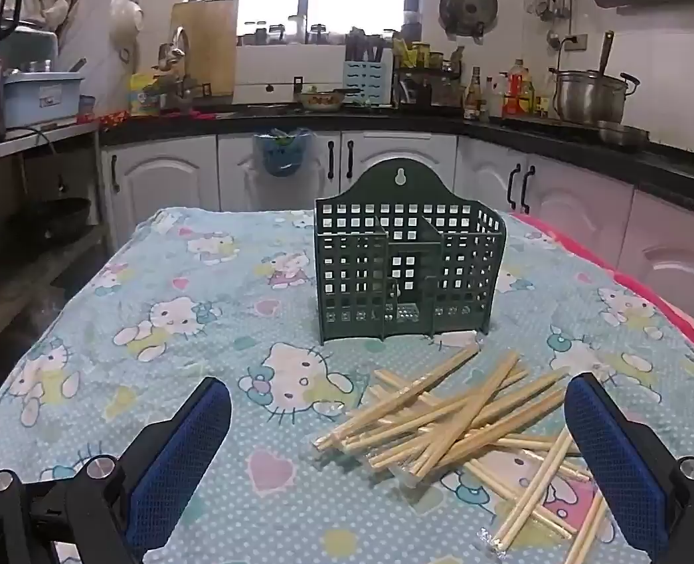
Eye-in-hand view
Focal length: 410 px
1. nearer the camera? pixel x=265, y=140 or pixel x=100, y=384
pixel x=100, y=384
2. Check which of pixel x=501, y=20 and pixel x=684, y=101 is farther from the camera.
pixel x=501, y=20
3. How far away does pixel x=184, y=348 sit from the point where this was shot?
36.9 centimeters
